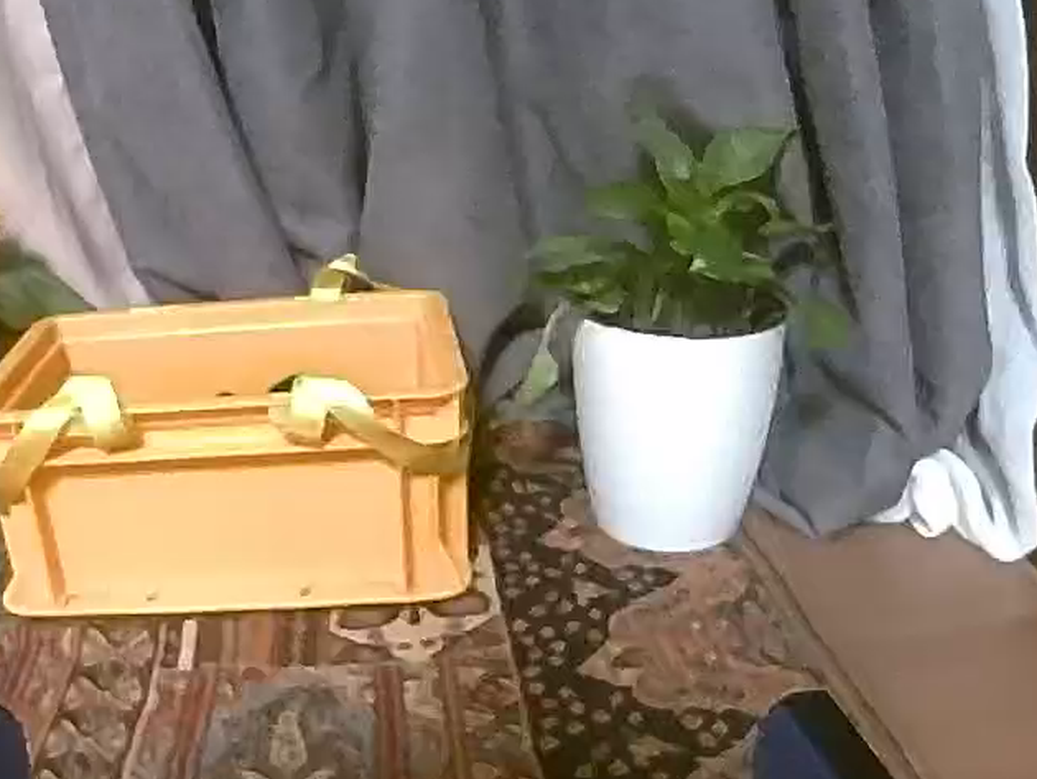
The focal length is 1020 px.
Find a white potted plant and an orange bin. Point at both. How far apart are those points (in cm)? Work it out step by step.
White potted plant: pixel (688, 293), depth ≈ 61.1 cm
Orange bin: pixel (251, 450), depth ≈ 55.8 cm
Difference across the image ≈ 28.0 cm
Depth difference = 61.1 - 55.8 = 5.3 cm
Total distance = √(difference across the image² + depth difference²) = √(28.0² + 5.3²) = 28.5 cm
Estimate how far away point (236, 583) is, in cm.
60.7
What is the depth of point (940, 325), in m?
0.583
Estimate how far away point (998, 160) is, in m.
0.567
